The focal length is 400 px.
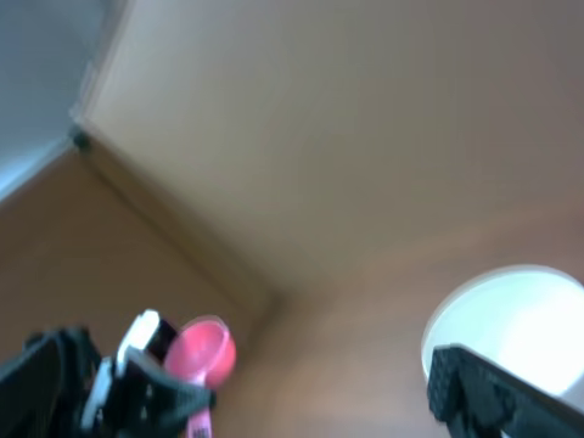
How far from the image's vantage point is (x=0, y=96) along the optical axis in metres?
2.21

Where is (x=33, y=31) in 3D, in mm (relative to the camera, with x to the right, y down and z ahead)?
(-1742, -1271, 2471)

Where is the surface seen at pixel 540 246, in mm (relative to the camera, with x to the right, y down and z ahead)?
(358, 40, 608)

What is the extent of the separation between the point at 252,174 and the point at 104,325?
0.52 m

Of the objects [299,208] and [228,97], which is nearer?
[228,97]

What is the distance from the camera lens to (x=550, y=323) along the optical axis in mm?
444

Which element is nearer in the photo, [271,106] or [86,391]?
[86,391]

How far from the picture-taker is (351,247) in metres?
0.95

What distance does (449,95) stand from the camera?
61.8 centimetres

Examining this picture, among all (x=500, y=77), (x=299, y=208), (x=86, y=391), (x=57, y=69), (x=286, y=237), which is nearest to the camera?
(x=86, y=391)

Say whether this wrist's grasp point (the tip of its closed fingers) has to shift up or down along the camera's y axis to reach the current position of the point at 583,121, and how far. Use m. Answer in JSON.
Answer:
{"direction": "up", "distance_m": 0.167}

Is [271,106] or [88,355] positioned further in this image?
[271,106]

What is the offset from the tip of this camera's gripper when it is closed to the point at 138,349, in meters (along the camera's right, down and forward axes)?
(-0.148, 0.100, 0.297)

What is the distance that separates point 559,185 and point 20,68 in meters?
2.90

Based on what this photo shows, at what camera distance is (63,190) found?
96.4cm

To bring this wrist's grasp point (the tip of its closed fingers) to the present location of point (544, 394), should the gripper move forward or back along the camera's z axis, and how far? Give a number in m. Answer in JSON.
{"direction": "back", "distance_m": 0.020}

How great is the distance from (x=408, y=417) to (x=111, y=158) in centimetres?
94.6

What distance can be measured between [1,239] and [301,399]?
0.76 metres

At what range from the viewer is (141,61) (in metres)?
0.83

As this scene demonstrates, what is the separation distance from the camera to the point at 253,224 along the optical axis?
1.05 meters

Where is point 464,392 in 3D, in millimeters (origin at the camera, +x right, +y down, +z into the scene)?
(37, 37, 89)

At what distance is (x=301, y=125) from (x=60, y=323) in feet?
2.33

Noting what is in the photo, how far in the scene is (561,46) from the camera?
522mm

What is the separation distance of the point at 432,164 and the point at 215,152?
48.0cm

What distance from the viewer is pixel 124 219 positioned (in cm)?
103.5

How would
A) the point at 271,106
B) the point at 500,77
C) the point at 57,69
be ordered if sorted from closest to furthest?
the point at 500,77 < the point at 271,106 < the point at 57,69

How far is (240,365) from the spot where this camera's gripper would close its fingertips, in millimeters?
1008
